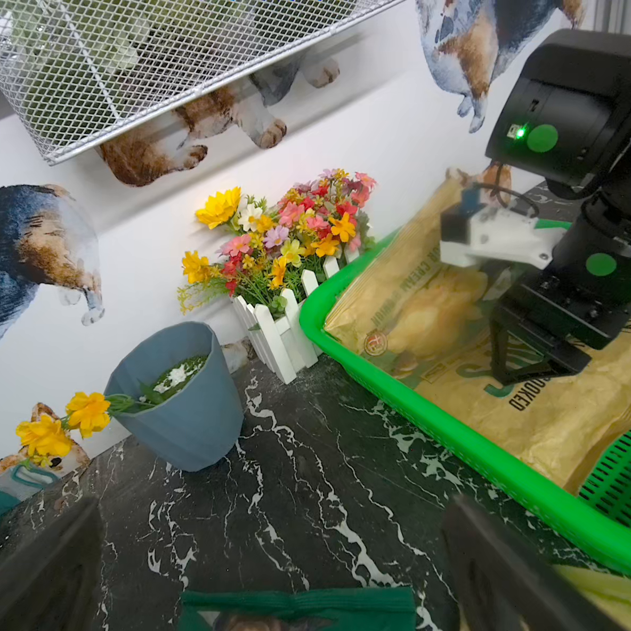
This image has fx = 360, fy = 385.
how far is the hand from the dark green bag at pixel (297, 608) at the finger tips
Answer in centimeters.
24 cm.
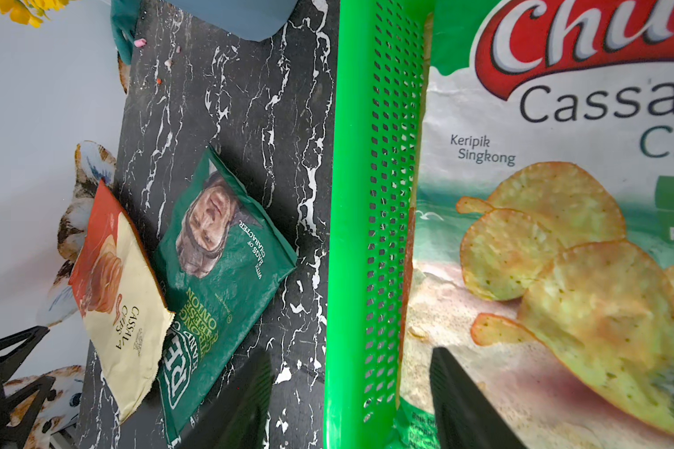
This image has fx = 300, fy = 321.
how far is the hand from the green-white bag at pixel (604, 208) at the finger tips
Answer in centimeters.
12 cm.
